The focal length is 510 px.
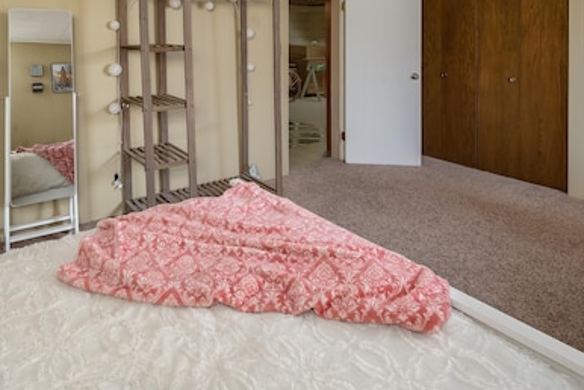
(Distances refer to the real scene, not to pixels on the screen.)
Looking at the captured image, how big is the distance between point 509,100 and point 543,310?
2.86 meters

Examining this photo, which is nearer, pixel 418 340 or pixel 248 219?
pixel 418 340

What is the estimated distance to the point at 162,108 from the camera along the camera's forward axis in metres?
3.36

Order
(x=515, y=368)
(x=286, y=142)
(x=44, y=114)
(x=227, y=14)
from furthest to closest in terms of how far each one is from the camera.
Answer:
(x=286, y=142) → (x=227, y=14) → (x=44, y=114) → (x=515, y=368)

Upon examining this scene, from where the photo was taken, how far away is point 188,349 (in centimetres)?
130

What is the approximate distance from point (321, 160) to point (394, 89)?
1.07 m

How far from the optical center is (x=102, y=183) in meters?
3.69

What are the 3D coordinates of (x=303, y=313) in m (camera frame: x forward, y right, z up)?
(1.49, 0.03, -0.34)

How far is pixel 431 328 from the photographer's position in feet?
4.62

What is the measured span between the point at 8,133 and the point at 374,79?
3.67 m

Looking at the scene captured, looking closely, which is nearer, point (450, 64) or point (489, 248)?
point (489, 248)

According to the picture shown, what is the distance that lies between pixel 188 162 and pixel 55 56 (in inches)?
44.7

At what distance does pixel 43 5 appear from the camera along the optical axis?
3.18 m

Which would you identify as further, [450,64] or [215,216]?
[450,64]

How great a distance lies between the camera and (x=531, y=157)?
4.95m

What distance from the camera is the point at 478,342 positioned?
1.40 meters

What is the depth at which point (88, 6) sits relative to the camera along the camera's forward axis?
3382mm

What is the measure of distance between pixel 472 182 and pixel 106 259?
4070mm

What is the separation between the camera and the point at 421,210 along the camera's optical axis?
4140 mm

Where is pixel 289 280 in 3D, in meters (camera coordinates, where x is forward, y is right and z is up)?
(1.53, -0.01, -0.25)

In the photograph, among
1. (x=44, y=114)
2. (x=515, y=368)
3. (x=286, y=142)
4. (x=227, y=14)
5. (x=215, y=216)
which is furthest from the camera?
(x=286, y=142)

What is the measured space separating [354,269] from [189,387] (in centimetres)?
63

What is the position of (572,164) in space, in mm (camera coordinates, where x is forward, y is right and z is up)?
(4616, 2339, 277)
